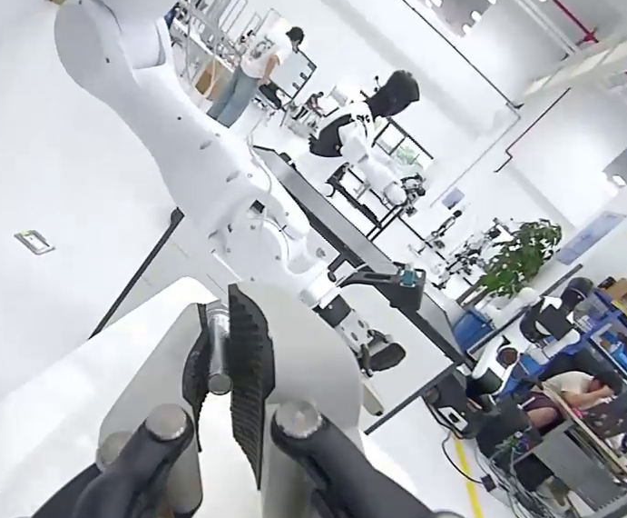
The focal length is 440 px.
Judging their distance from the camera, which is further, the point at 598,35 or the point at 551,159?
the point at 551,159

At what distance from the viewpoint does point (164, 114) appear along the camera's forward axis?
558mm

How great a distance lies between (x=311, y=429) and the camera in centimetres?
8.2

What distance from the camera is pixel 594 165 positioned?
660.1 centimetres

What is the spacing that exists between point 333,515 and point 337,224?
3.868 feet

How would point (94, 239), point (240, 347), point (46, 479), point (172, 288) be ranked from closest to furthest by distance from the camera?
point (240, 347), point (46, 479), point (172, 288), point (94, 239)

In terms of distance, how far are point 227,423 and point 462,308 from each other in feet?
16.647

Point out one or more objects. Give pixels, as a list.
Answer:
- small metal pin (216,350)

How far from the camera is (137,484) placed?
0.068 metres

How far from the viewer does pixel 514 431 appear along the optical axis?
3.605 m

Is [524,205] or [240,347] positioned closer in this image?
[240,347]

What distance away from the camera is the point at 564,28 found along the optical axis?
619.0 cm

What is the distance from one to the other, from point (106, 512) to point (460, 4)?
7.479 m

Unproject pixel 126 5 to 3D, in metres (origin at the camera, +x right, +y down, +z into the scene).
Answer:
(-0.215, -0.287, 0.505)

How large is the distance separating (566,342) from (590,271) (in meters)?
1.229

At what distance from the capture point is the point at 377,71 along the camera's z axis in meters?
6.430

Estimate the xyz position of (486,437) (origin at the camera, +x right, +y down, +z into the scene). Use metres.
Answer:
(1.410, 1.470, 3.602)

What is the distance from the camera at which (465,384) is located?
3.641 m
